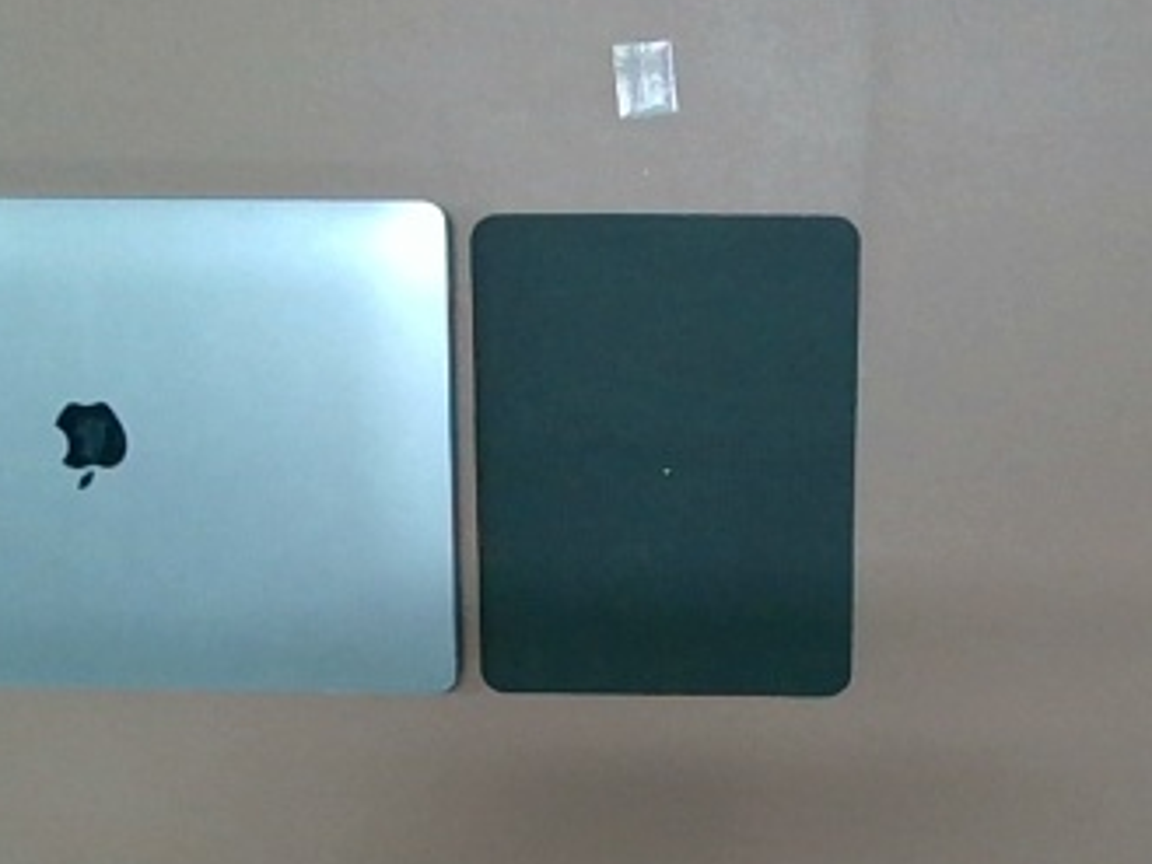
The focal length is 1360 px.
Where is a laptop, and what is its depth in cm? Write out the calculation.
Position in the image: (85, 442)
Edge pixels: (94, 201), (94, 683)
Span in the image = 683 - 201 = 482 px
Actual span: about 21.0 cm
Distance from the camera = focal length * actual span / span in the image = 1360 * 21.0 / 482 = 59.3 cm
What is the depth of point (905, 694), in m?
0.601
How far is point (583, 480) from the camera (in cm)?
58.6
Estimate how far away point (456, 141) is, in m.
0.564
